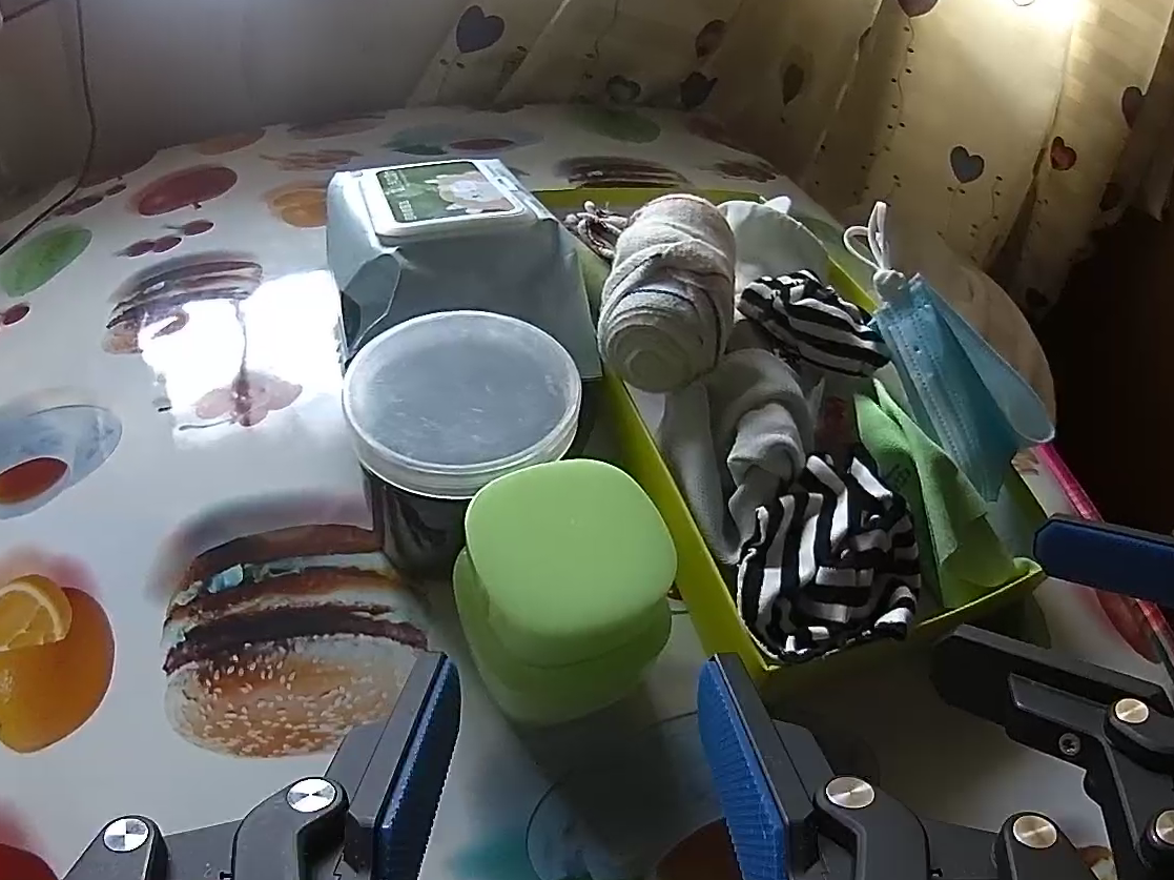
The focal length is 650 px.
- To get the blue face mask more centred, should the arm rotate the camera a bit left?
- No
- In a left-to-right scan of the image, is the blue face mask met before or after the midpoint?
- After
